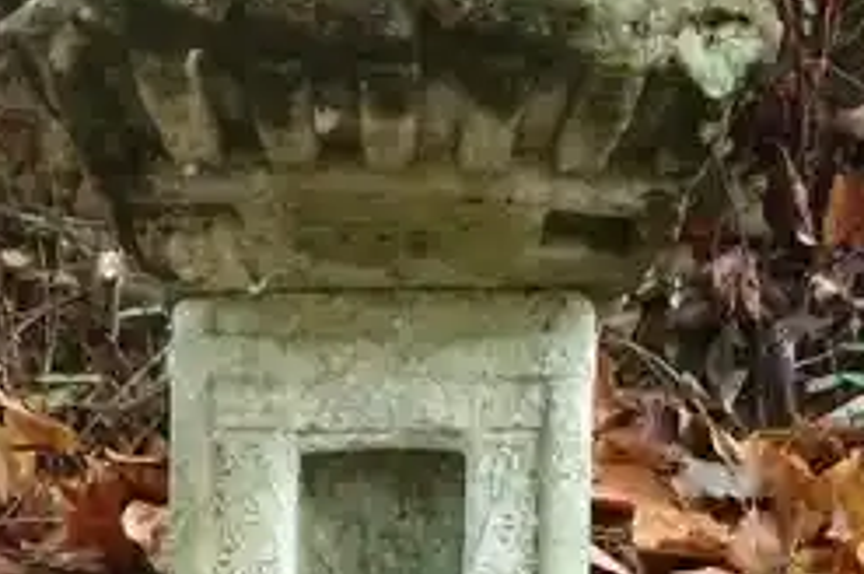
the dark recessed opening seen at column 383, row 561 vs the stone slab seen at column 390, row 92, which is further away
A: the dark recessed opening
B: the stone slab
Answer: A
